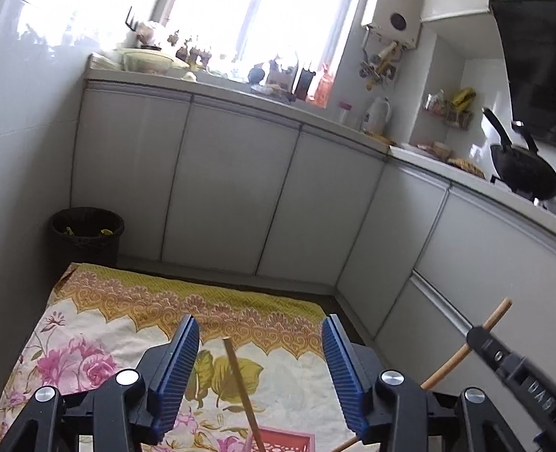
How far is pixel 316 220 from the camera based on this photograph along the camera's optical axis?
47.62 inches

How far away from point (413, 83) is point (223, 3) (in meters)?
1.183

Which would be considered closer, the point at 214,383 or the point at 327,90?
the point at 214,383

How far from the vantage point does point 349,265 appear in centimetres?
130.8

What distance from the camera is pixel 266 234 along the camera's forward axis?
1178 millimetres

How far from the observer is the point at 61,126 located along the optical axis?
69.5 centimetres

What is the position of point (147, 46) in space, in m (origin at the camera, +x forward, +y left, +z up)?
(1.200, 0.655, 0.953)

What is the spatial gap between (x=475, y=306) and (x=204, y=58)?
1630 mm

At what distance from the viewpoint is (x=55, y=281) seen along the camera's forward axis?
2.646 ft

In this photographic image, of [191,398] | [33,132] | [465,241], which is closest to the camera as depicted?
[191,398]

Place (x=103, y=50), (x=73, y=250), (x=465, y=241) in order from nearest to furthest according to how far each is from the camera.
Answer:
(x=73, y=250) → (x=465, y=241) → (x=103, y=50)

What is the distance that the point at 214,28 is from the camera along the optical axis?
4.489ft

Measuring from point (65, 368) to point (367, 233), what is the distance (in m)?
1.172

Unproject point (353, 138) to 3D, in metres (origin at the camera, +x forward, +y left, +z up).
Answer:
(1.100, -0.300, 0.348)

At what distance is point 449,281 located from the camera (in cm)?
77.0

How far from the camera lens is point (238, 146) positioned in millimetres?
1010

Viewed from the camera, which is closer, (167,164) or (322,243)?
(167,164)

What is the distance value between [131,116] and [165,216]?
394 mm

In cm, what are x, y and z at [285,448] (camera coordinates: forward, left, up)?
(26.9, -1.3, -25.8)

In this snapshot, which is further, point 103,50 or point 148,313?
point 103,50

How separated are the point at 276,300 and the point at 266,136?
61.1 centimetres

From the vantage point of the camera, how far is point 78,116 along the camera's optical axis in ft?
2.624

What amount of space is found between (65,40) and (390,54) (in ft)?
5.376
